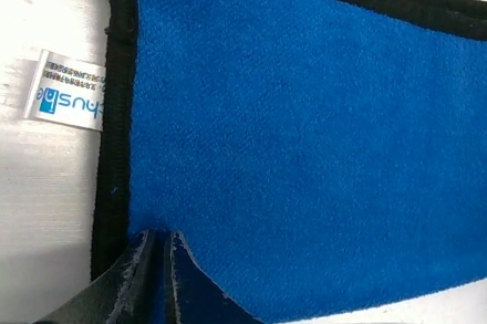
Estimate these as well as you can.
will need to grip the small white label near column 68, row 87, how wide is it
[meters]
My estimate is 0.023 meters.
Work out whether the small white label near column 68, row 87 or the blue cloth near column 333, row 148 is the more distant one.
The blue cloth is farther.
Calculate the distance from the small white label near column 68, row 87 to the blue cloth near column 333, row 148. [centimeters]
11.0 centimeters
